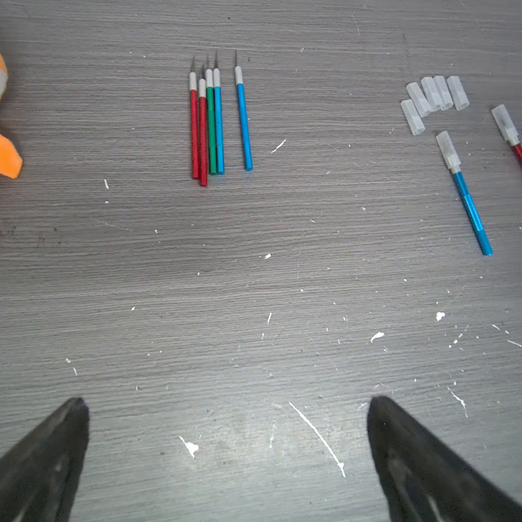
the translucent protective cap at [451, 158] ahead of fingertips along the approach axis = 28.3 centimeters
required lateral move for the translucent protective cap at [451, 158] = right
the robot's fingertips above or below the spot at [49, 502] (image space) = above
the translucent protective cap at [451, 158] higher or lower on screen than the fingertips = higher
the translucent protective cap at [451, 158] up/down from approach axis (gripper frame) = 2.5 centimeters up
